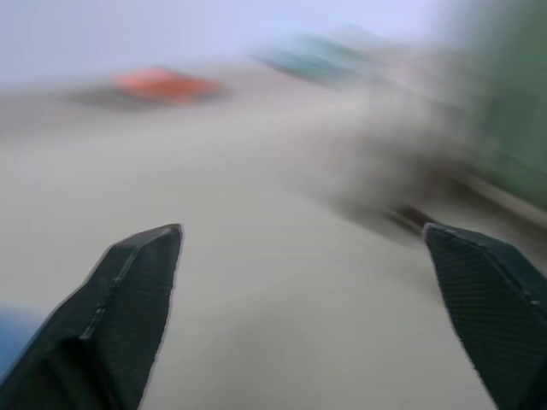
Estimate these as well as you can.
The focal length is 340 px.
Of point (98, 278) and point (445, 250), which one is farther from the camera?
point (445, 250)
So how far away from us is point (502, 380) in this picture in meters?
about 0.068 m
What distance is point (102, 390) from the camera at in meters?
about 0.061 m
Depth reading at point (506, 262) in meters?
about 0.069 m
